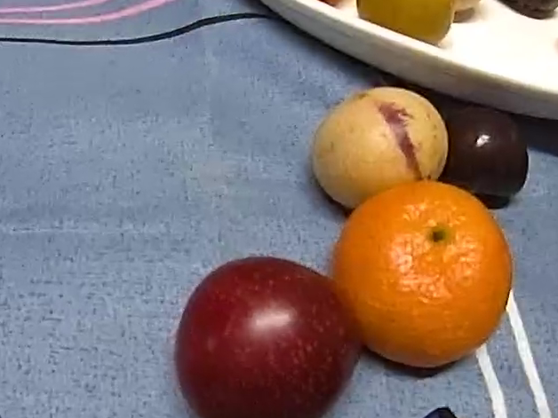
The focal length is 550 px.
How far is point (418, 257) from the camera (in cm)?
11.2
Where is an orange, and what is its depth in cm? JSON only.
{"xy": [424, 273], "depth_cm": 11.0}
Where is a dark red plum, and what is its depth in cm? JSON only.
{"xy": [263, 350], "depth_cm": 9.7}
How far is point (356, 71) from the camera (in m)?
0.18
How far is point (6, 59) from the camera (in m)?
0.20
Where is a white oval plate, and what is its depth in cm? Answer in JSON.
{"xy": [494, 72], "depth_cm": 14.5}
